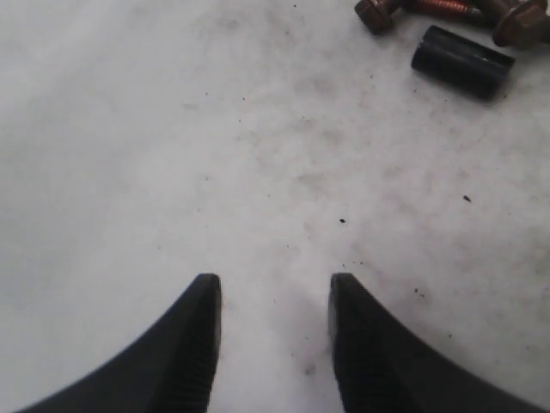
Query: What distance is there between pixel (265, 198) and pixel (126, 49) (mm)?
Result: about 107 mm
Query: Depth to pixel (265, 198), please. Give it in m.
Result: about 0.184 m
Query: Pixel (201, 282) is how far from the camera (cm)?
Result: about 10.7 cm
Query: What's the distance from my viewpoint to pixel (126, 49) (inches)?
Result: about 8.4 in
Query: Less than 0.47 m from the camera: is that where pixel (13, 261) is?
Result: yes
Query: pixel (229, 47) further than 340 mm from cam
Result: no
